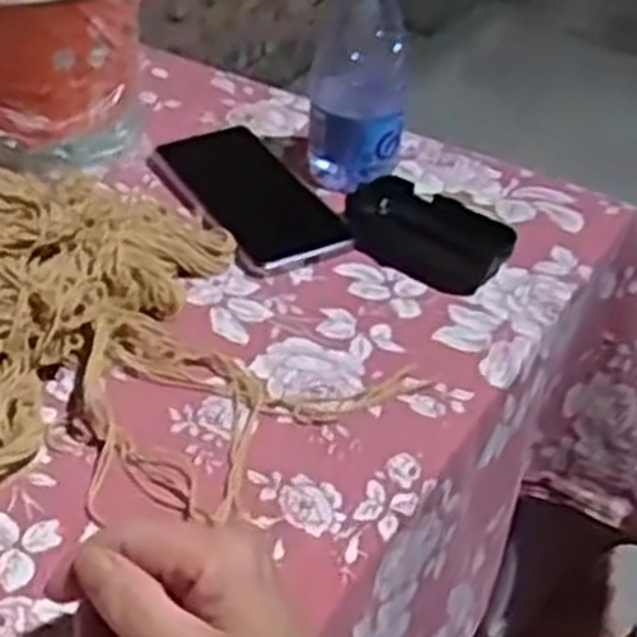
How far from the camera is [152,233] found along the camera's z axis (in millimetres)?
650

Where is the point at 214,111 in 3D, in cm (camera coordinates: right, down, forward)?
(-8.1, -16.0, 81.9)

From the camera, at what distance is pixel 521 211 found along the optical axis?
73.4 centimetres

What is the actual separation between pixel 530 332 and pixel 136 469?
253 millimetres

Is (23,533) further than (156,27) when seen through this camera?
No

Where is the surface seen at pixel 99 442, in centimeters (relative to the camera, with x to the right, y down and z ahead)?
(-11.4, 6.5, 54.2)

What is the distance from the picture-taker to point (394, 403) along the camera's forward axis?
0.580 m

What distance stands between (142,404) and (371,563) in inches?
6.04

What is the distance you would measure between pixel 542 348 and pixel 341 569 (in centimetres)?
21.9

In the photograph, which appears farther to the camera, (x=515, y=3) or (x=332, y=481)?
(x=515, y=3)

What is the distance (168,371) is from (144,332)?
0.031 meters

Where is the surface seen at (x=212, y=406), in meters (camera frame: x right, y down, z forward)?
(-0.058, 0.048, 0.573)

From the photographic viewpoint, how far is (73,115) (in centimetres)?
72.8

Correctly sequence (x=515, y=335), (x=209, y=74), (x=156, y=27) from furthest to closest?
(x=156, y=27) > (x=209, y=74) > (x=515, y=335)

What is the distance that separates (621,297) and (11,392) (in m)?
0.451

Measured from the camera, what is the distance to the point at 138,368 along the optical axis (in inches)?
23.18

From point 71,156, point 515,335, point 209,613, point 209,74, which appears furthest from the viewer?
point 209,74

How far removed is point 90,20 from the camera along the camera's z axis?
69.0 centimetres

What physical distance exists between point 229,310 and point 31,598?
23.0cm

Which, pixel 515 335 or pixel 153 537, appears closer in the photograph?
pixel 153 537

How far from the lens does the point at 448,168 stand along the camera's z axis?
0.774 m

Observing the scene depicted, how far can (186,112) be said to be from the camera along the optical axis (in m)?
0.826

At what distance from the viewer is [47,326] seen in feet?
1.847
